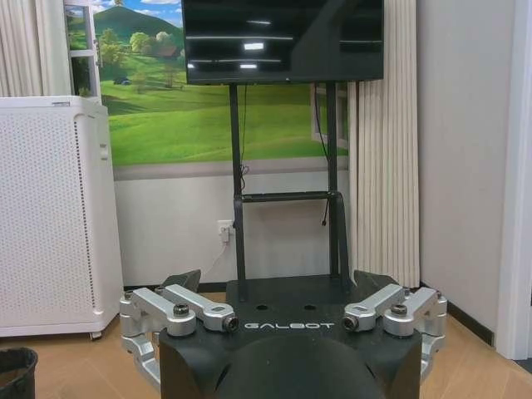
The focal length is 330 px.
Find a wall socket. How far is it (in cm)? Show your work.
Location: (224, 224)
Edge pixels: (225, 220), (225, 243)
Size in the image = 243 − 220 = 23 px
True size ≈ 13.5 cm
Depth = focal length × true size ÷ size in the image = 330 × 13.5 ÷ 23 = 193.7 cm
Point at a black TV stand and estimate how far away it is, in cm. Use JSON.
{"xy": [337, 209], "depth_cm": 168.4}
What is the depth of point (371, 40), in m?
1.578
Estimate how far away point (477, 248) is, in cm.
138.7
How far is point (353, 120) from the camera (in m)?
1.727
